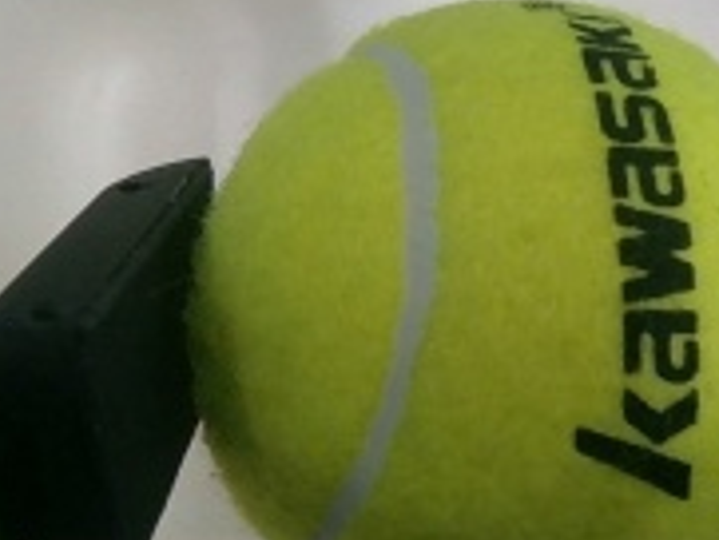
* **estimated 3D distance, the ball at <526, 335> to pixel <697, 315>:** 14 millimetres
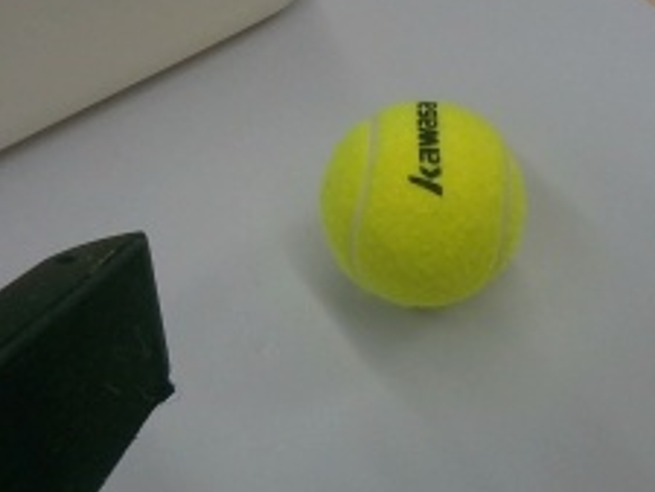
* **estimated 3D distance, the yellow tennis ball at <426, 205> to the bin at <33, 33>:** 161 millimetres
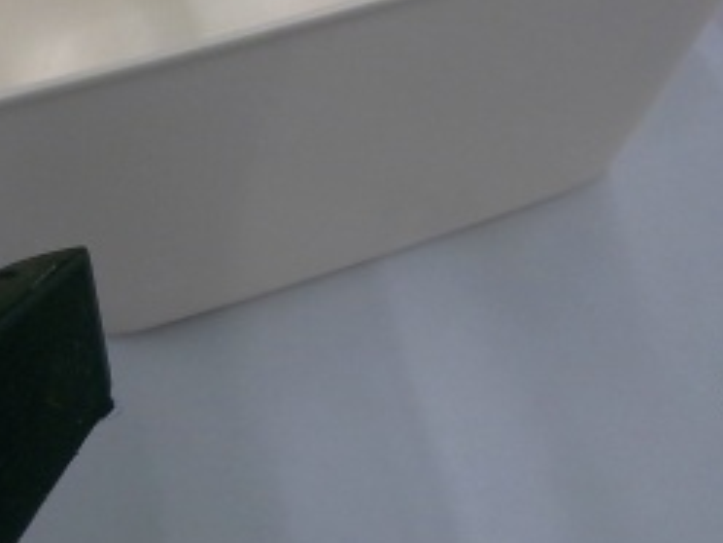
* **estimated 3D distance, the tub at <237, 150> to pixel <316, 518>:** 137 millimetres
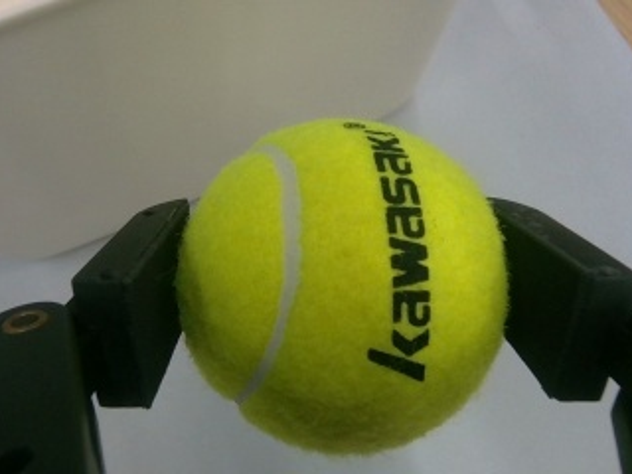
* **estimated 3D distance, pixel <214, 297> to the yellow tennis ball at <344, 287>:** 25 millimetres
